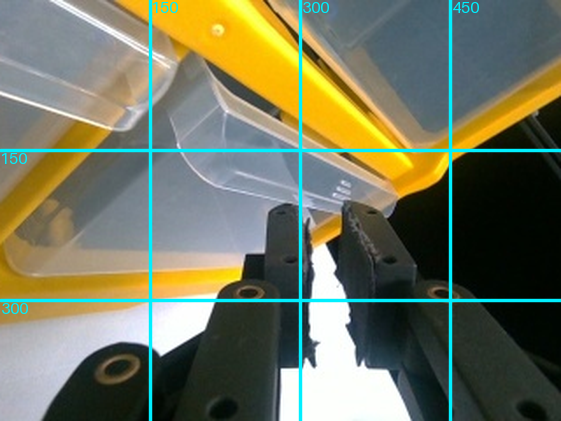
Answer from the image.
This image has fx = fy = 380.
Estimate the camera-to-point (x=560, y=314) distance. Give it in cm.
100.1
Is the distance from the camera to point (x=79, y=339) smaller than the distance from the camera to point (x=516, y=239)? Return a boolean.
True
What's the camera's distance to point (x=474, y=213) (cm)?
111.0
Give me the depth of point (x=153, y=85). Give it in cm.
5.7
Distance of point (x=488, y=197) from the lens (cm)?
109.9
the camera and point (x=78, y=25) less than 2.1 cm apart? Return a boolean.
False
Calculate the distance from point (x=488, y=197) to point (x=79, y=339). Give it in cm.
118.4
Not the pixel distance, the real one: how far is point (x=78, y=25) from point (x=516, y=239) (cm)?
122.7
